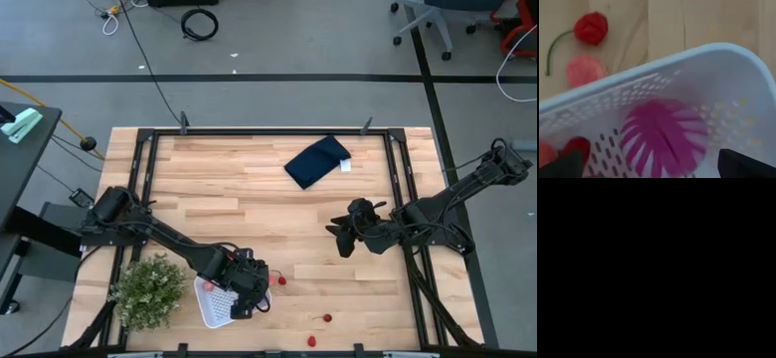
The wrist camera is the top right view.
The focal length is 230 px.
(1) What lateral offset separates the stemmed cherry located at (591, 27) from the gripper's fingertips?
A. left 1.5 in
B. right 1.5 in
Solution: A
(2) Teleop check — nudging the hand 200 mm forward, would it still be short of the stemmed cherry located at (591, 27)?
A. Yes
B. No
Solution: B
